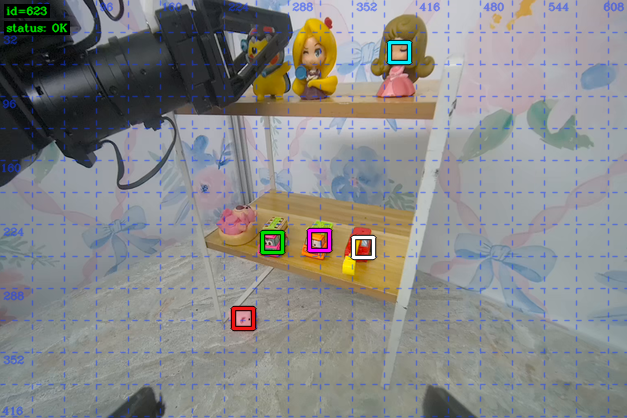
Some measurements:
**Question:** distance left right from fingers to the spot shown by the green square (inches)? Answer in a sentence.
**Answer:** It's 0.8 in to the left.

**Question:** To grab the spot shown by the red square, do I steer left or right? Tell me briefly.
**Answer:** My answer: left.

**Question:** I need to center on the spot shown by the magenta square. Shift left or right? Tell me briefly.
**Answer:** Confirmed: right.

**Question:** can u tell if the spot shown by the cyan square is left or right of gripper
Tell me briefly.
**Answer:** My answer: right.

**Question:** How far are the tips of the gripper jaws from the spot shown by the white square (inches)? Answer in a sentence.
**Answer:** It measures 10.1 in.

